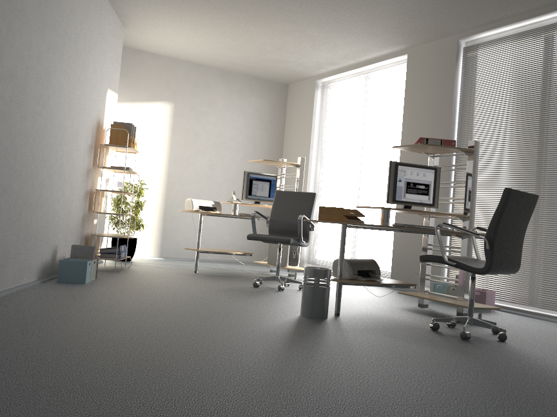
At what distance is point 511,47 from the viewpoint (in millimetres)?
5887

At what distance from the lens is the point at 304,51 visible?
7599 millimetres

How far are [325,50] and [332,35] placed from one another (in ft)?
1.99

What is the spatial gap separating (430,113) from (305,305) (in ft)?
11.3

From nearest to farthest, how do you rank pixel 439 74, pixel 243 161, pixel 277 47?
1. pixel 439 74
2. pixel 277 47
3. pixel 243 161

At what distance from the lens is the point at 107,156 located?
6.72 metres

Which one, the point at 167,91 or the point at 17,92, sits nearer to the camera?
the point at 17,92

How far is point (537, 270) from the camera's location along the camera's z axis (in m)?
5.43

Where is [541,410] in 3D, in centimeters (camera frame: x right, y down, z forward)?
(110, 84, 240)

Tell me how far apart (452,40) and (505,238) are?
3360 millimetres

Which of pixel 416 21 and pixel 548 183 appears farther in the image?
pixel 416 21

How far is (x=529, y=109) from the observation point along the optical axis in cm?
565

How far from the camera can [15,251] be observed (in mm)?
4294

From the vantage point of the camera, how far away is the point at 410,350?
133 inches

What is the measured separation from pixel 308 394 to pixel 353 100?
6.27 metres

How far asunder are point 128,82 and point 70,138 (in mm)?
2938

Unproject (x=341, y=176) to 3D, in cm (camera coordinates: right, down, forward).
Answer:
(90, -47, 817)

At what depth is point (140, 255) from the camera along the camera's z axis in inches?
326

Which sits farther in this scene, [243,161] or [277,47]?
[243,161]

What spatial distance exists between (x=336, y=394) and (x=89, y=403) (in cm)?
97

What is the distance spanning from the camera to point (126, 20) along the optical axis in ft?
22.9

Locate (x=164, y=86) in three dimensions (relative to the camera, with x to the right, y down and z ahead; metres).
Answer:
(-1.68, -1.80, 8.40)

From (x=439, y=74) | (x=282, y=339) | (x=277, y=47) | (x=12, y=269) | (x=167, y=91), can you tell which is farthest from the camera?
(x=167, y=91)
